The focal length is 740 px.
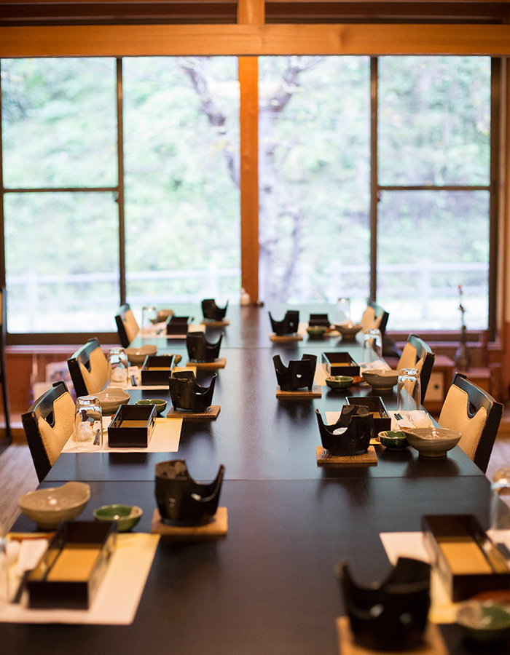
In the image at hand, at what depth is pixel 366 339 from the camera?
350 centimetres

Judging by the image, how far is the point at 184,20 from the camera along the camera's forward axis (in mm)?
5438

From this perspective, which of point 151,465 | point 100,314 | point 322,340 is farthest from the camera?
point 100,314

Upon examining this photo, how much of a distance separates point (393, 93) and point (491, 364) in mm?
2107

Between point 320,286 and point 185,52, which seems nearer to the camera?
point 185,52

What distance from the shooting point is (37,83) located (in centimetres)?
546

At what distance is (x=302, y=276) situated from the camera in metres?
5.73

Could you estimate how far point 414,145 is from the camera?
216 inches

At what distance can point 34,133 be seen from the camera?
216 inches

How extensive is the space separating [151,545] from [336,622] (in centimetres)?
43

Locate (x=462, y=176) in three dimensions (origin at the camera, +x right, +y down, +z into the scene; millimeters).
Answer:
(1538, -1122, 5523)

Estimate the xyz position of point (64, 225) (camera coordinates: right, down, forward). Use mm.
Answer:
(-1424, -765, 5562)

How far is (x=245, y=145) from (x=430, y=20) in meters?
1.64

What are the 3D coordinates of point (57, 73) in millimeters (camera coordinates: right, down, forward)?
(-1441, -1862, 5445)

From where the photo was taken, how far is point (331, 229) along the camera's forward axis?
5629 mm

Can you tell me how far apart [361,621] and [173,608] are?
321mm

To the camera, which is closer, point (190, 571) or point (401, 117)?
point (190, 571)

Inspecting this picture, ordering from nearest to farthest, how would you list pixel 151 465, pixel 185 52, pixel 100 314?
pixel 151 465, pixel 185 52, pixel 100 314

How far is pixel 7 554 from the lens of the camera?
1379 millimetres

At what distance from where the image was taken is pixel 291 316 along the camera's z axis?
3846 mm

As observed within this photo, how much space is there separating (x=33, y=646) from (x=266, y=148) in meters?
4.83

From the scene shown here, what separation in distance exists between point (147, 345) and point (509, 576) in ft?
8.21

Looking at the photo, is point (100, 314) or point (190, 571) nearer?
point (190, 571)
